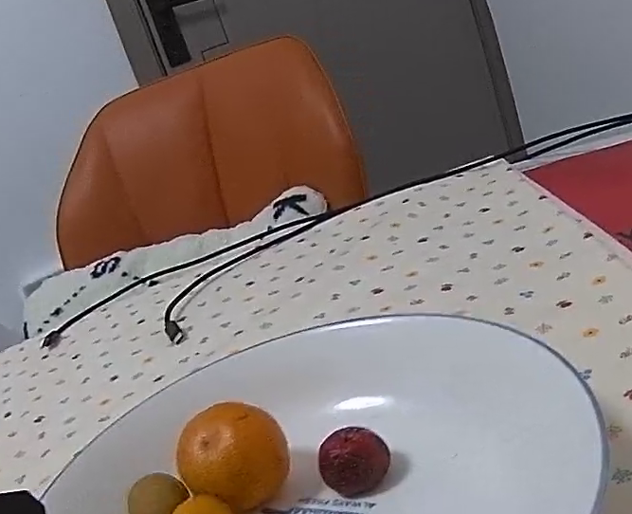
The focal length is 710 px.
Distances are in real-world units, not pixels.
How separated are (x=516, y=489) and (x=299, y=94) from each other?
2.454 feet

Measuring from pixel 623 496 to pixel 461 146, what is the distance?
5.569ft

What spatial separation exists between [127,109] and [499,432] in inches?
36.03

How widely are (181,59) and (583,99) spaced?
93.7cm

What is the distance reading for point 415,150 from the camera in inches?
71.92

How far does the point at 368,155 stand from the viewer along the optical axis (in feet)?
5.952

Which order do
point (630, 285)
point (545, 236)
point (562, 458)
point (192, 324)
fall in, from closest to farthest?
point (562, 458), point (630, 285), point (545, 236), point (192, 324)

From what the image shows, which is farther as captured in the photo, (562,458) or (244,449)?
(244,449)

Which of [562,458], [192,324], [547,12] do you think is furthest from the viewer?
[547,12]

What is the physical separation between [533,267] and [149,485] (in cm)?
24.0

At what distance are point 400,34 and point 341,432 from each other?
1.624 m

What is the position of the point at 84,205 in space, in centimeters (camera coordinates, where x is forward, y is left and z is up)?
(99.6, 33.4, 8.3)

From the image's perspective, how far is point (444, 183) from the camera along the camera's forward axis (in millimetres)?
577

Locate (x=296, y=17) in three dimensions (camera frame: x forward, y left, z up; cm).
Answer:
(169.3, 5.1, 59.7)

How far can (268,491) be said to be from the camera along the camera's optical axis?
0.248 metres

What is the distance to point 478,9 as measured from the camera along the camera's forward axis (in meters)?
1.731

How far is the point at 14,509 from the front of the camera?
0.166 meters

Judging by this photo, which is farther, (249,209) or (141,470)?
(249,209)

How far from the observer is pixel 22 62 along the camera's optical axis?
1.639 metres

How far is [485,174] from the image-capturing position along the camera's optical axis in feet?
1.864

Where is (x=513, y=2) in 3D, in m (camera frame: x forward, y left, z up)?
(1.562, -0.451, 0.616)

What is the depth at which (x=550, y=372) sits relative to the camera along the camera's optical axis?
0.734 ft

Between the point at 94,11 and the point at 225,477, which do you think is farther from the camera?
the point at 94,11
